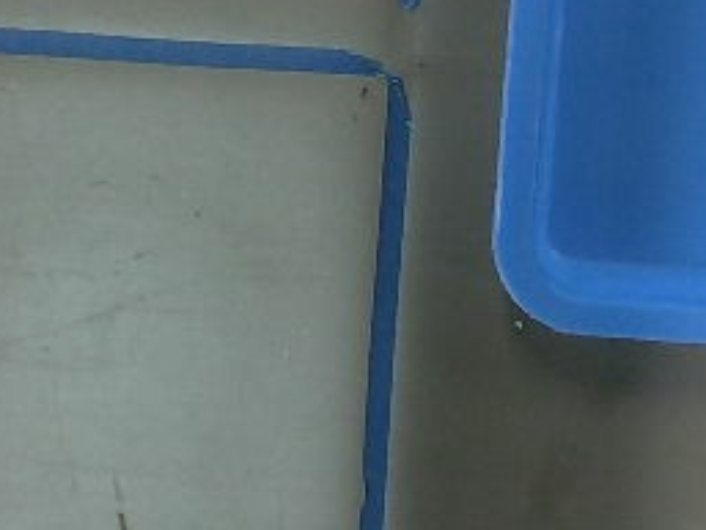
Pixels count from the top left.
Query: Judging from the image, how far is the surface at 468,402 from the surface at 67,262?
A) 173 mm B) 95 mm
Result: A)
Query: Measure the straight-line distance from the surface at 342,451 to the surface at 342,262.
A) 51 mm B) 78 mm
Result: B)
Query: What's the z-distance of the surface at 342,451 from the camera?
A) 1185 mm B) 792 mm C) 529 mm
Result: C)
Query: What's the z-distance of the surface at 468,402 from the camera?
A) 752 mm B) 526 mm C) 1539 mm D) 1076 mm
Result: B)
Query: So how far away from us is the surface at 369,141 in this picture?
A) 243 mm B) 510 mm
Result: B)
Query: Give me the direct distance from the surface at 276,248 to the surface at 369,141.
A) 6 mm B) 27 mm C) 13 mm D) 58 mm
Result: D)
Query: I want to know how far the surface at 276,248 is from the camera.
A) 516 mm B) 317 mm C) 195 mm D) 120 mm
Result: A)
